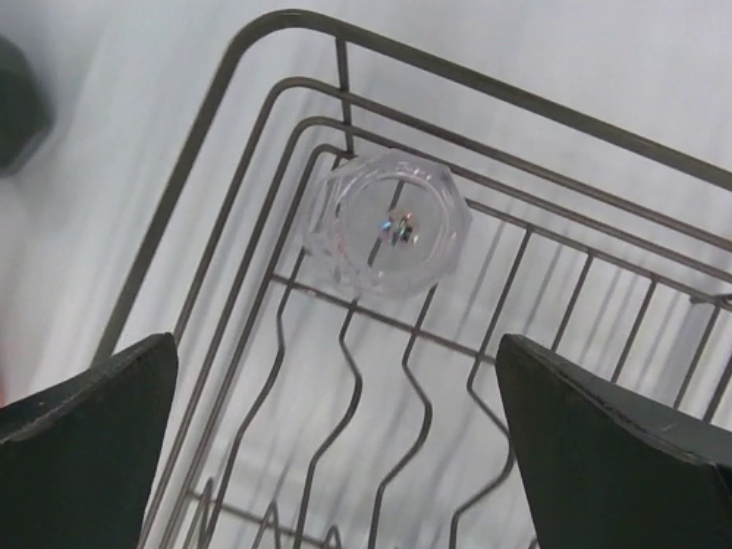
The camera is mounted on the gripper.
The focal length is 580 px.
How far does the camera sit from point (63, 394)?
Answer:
roughly 9.8 centimetres
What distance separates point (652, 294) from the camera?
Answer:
roughly 27.7 centimetres
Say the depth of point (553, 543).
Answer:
roughly 11.2 centimetres
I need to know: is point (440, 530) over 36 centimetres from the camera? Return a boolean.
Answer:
false
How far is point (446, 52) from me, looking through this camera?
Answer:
roughly 27.5 centimetres
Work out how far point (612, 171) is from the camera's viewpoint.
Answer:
roughly 27.8 centimetres
